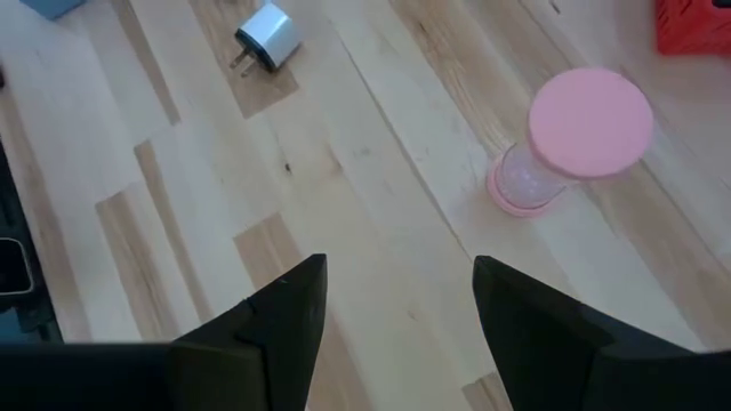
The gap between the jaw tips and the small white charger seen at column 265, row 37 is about 20.6 cm.
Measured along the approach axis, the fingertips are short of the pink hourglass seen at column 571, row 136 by 4.4 cm.
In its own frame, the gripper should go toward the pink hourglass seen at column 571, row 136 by 6.7 cm to the right and 3.2 cm up.
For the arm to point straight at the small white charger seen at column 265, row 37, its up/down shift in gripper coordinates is 7.5 cm up.
